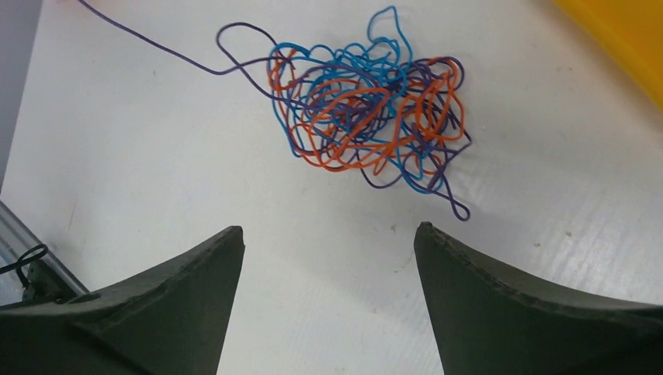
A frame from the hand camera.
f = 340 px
(1) fingertips to the yellow bin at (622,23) under 40 centimeters? (Y/N)
Solution: Y.
